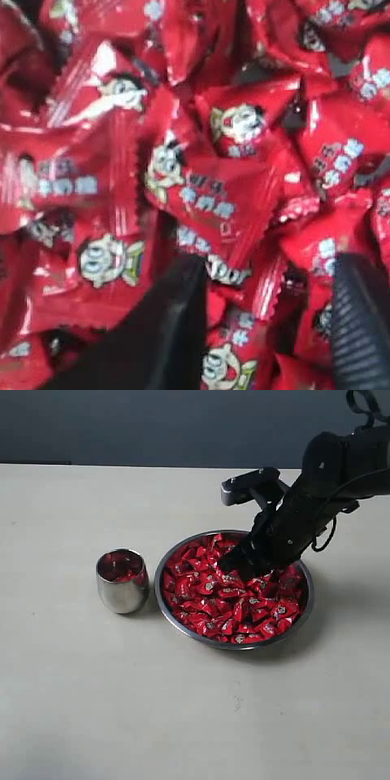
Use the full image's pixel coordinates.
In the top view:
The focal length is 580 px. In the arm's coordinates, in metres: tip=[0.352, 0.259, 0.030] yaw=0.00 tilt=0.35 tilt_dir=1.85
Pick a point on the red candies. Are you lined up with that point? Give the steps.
Red candies: at (240, 136)
Going straight down, the gripper lands at: (281, 260)
Offset right in the image ≈ -0.010 m
Offset up in the image ≈ 0.032 m
Image right, in the arm's axes = (cos(yaw), sin(yaw)) = (cos(0.00), sin(0.00)) = (1.000, 0.000)
Image up, in the arm's axes = (-sin(yaw), cos(yaw)) = (0.000, 1.000)
Move = offset right × image right + offset up × image up = -0.010 × (1.000, 0.000) + 0.032 × (0.000, 1.000) = (-0.010, 0.032) m
Goal = tip + move = (0.352, 0.259) + (-0.010, 0.032) = (0.342, 0.291) m
Distance to move = √((-0.010)² + 0.032²) = 0.034 m
Lined up (within 0.02 m)? 0.034 ≥ 0.02, so no
